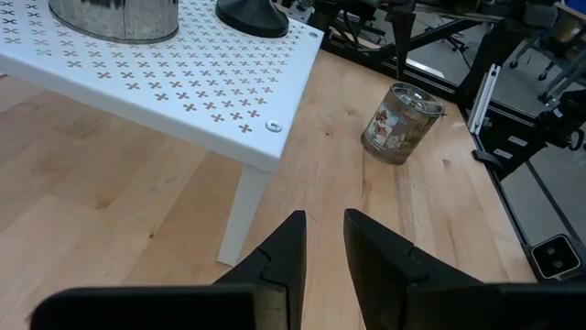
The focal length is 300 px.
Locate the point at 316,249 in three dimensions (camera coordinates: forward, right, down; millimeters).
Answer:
(285, 20, 78)

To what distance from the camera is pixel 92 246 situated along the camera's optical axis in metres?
0.22

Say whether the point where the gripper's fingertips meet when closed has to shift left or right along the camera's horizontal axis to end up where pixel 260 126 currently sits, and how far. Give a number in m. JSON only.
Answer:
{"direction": "left", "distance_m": 0.030}

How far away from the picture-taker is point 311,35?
297 millimetres

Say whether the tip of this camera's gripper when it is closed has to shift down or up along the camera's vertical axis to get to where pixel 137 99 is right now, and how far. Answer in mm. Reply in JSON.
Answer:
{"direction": "up", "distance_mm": 54}

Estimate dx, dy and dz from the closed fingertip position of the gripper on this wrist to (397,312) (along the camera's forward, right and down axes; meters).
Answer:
(-0.047, 0.012, 0.012)

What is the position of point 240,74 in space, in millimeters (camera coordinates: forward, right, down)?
(199, -37, -63)

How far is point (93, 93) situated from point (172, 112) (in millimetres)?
40

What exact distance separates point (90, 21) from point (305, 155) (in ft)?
0.84

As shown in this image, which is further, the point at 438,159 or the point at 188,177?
the point at 438,159

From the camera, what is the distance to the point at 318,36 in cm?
29.7

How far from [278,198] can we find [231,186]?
5.1 centimetres

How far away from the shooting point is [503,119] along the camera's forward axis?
0.67 meters

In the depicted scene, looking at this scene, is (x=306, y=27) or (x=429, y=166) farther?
(x=429, y=166)

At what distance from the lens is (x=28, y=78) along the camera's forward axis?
14.9cm

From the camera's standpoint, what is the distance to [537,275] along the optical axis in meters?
0.35

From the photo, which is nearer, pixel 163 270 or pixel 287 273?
pixel 287 273

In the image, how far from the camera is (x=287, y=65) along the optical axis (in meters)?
0.23

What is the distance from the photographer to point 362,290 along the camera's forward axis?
0.09 metres

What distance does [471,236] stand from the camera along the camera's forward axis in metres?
0.37

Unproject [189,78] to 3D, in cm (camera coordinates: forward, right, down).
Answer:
(17.8, -6.3, -5.4)

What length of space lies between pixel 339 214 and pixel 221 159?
5.62 inches

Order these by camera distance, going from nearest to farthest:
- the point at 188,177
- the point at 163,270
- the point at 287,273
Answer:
the point at 287,273 → the point at 163,270 → the point at 188,177

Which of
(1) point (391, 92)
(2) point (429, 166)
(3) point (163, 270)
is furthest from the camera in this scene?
(2) point (429, 166)

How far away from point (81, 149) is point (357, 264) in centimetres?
29.6

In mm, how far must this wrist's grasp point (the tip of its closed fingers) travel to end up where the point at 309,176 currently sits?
244

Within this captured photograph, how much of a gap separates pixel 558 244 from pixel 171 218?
43.1cm
